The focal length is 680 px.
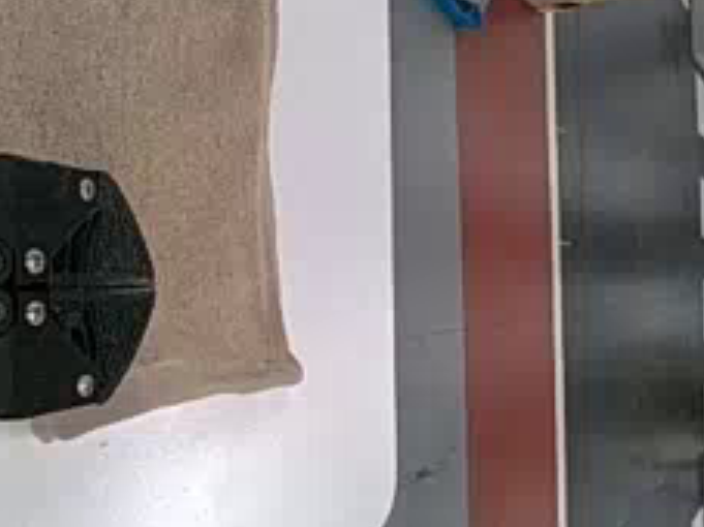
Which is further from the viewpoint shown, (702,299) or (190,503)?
(702,299)

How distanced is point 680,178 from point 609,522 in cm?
303.0

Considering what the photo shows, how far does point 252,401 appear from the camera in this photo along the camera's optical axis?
353 mm

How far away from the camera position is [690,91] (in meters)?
5.737

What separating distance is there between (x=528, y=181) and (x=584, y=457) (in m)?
1.404

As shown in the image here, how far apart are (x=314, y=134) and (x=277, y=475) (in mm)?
197

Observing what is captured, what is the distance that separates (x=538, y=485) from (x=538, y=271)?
0.883 m

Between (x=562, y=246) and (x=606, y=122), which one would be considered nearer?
(x=562, y=246)

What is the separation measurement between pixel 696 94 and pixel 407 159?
5.160 metres

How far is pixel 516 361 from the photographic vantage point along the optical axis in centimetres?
257.6

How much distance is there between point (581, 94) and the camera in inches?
131.02

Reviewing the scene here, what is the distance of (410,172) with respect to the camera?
199.8 centimetres

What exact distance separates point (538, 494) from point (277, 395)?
262.5 centimetres

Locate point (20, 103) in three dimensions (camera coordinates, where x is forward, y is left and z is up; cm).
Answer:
(26.0, 12.5, 6.0)

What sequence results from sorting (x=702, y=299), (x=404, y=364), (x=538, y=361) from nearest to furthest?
(x=404, y=364) → (x=538, y=361) → (x=702, y=299)

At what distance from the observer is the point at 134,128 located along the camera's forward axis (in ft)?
0.964

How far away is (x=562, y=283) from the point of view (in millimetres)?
3019

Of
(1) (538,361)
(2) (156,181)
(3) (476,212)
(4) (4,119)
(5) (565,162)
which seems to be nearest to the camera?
(4) (4,119)

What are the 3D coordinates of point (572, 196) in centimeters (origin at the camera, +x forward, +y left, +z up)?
(316.2, -104.7, 31.6)

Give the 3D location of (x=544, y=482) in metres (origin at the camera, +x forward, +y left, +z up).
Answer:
(2.773, -0.811, -0.921)

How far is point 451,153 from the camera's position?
7.255 feet

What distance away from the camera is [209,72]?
0.319 metres

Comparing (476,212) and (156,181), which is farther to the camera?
(476,212)
